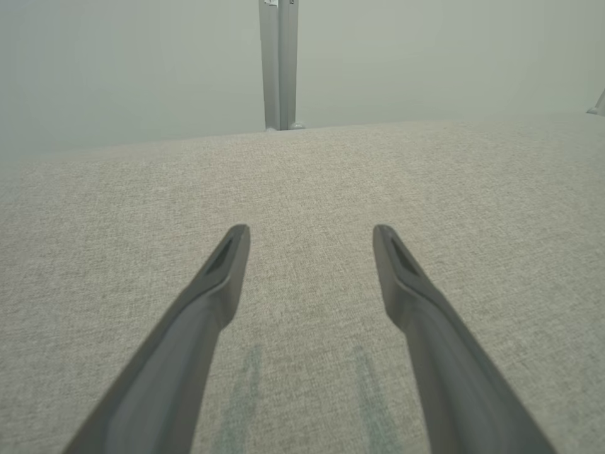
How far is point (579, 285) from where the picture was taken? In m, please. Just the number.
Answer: 0.173
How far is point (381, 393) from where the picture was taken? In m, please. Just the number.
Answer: 0.129
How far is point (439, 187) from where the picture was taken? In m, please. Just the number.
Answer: 0.245
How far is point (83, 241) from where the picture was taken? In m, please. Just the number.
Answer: 0.189
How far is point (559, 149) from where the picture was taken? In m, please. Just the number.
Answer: 0.321
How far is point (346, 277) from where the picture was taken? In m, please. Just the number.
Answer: 0.172
